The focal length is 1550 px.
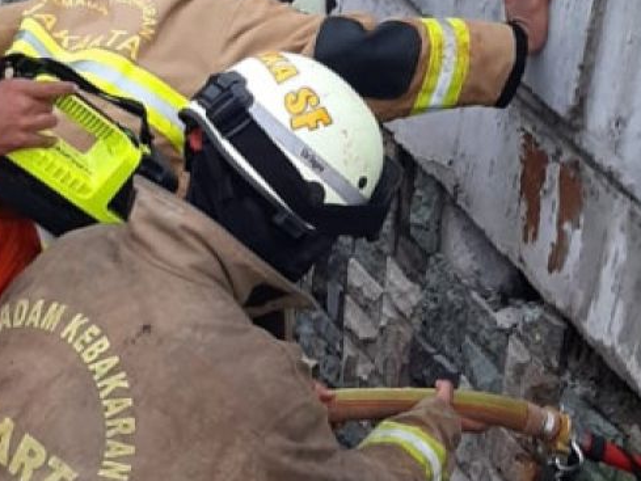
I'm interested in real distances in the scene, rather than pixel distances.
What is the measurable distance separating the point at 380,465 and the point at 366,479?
0.28 feet

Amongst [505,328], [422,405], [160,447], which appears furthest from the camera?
[505,328]

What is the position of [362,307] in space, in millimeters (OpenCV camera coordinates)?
(147, 234, 5436)

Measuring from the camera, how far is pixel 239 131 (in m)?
3.24

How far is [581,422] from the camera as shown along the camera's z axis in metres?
4.22

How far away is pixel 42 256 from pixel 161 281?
379 millimetres

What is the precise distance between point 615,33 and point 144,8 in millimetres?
1231

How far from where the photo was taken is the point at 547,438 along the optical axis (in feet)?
12.5

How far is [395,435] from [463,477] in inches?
57.2

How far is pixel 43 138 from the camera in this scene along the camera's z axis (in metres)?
3.57

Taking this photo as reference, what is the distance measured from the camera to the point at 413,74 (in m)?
3.99

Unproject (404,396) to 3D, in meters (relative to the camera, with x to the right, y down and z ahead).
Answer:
(0.21, 0.38, 3.79)

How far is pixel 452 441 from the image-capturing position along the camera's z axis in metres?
3.57

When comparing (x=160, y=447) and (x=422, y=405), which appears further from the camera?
(x=422, y=405)

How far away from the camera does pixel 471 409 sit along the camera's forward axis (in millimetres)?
3768

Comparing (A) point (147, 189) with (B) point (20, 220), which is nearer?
(A) point (147, 189)

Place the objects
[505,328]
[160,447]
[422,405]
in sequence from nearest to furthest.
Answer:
1. [160,447]
2. [422,405]
3. [505,328]

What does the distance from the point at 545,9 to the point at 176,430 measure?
166cm

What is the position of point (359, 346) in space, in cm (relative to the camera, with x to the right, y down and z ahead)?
(14, 38, 548)

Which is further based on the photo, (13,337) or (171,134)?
(171,134)

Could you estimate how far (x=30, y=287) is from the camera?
10.8 ft

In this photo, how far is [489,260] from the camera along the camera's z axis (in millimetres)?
4640

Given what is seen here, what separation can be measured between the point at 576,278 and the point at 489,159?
571 mm
